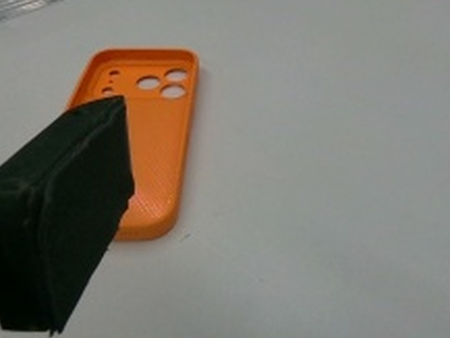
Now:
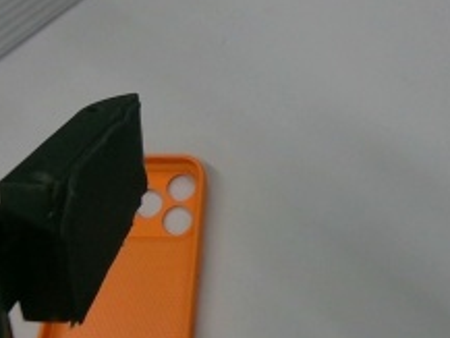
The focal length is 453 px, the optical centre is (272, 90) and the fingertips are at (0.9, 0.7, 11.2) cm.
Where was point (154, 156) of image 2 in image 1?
[154, 49]
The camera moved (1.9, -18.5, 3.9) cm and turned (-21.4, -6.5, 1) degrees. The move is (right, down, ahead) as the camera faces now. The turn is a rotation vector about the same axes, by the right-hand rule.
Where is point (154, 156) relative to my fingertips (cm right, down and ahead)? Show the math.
Match in image 1: (154, 49)
Lens distortion: small
With the camera's turn undone = (154, 49) rotated by (21.4, 6.5, -1) degrees = (196, -131)
Disparity in y = -131 - 156 = -287 px
Pixels from centre = -131 - 90 = -221 px
Depth = (focal length * move down - pixels from centre * move ahead) / disparity = (453 * (-18.5) - (-221) * 3.9) / (-287) = (-8380.5 - (-861.9)) / (-287) = -7518.6 / (-287) = 26.2 cm
Right of the camera = (x - centre x) * depth / focal length = (154 - 272) * 26.2 / 453 = -6.8 cm
Down from the camera = (y - centre y) * depth / focal length = (156 - 90) * 26.2 / 453 = 3.8 cm
From the fingertips = (right, down, depth) - fingertips = (-6.8, 3.8, 26.2) - (0.9, 0.7, 11.2) = (-7.7, 3.1, 15.0) cm
Between the fingers? no
